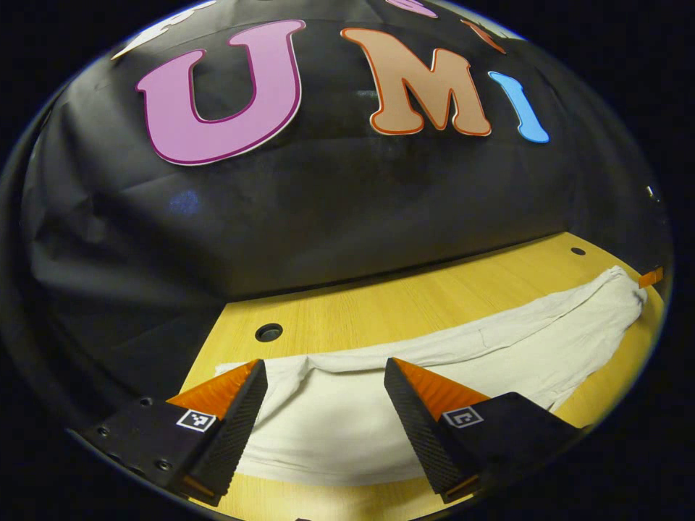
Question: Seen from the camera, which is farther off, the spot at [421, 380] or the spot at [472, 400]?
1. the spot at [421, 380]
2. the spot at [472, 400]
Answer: 1.

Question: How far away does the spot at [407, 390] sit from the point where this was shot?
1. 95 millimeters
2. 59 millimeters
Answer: 1.

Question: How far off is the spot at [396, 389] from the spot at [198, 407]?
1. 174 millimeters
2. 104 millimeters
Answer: 2.

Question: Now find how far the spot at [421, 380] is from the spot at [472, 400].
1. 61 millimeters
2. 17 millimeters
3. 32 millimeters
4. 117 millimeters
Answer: 3.

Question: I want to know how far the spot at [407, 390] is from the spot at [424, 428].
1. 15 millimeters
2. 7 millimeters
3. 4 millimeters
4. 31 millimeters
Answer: 4.

